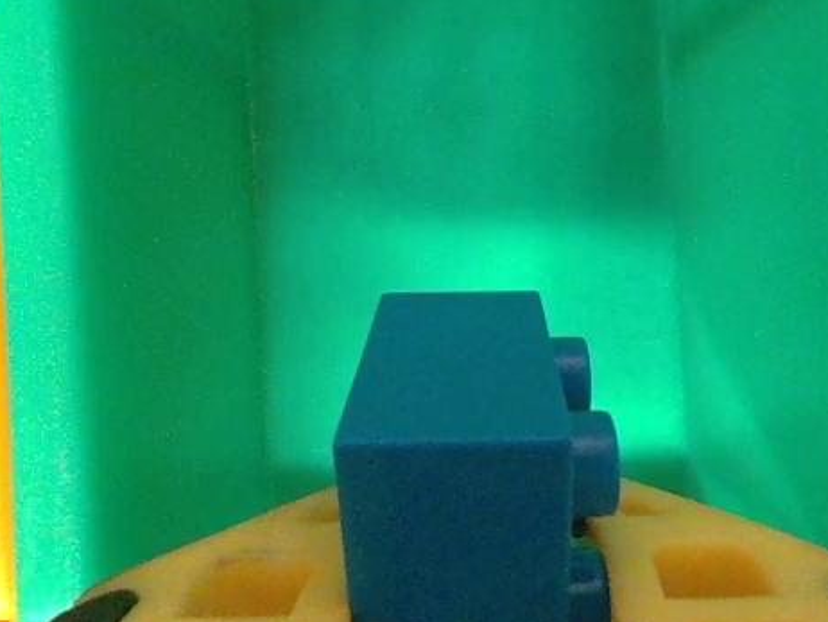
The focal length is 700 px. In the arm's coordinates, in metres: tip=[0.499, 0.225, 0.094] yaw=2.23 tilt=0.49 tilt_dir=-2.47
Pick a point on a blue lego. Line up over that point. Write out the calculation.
Blue lego: at (470, 449)
Going straight down, the gripper lands at: (481, 509)
Error right in the picture: about -0.001 m
Error up in the picture: about 0.016 m
Picture right, in the arm's axes = (cos(yaw), sin(yaw)) = (cos(2.23), sin(2.23)) = (-0.612, 0.790)
Picture up, in the arm's axes = (-sin(yaw), cos(yaw)) = (-0.790, -0.612)
Move = error right * picture right + error up * picture up = -0.001 * (-0.612, 0.790) + 0.016 * (-0.790, -0.612) = (-0.012, -0.011) m
Target = tip + move = (0.499, 0.225) + (-0.012, -0.011) = (0.487, 0.214) m
Length of the move = sqrt((-0.012)^2 + (-0.011)^2) = 0.016 m
Already lined up (within 0.02 m)? 0.016 < 0.02, so yes
